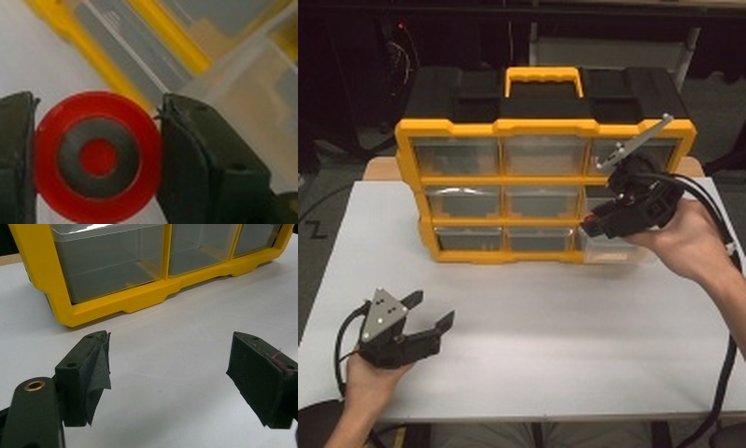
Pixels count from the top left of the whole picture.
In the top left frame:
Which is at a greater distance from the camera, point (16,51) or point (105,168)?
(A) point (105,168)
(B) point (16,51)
(B)
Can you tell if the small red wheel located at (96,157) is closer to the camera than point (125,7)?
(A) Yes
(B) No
(A)
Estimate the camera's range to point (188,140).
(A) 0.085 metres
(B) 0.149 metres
(A)
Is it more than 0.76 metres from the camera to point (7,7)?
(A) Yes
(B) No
(B)
